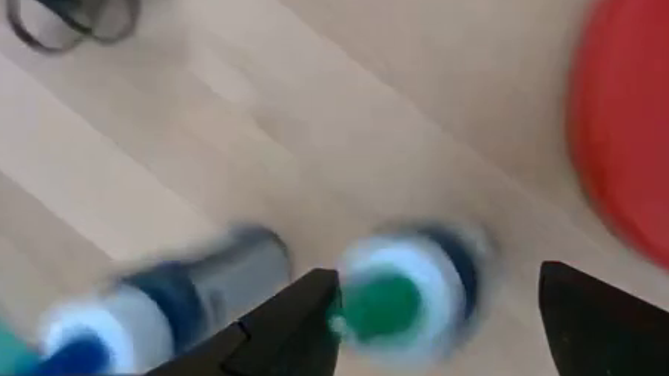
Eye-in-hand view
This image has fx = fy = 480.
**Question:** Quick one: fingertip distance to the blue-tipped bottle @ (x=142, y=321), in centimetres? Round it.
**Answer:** 7 cm, roughly.

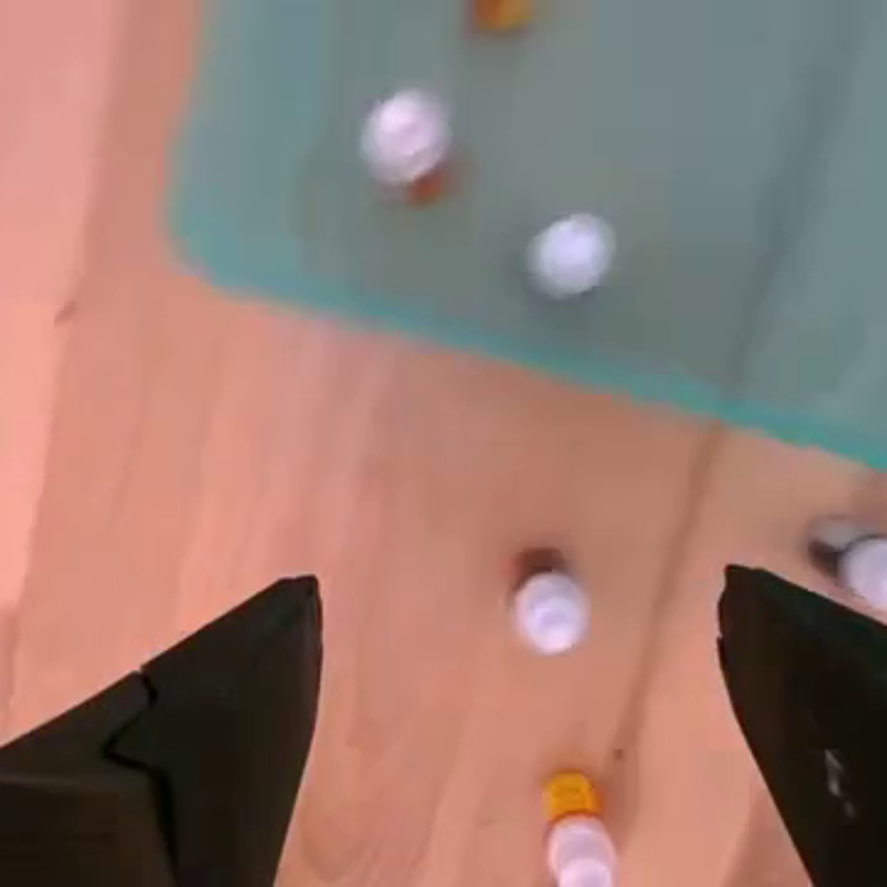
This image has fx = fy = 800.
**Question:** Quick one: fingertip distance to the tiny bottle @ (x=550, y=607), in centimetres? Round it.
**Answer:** 12 cm, roughly.

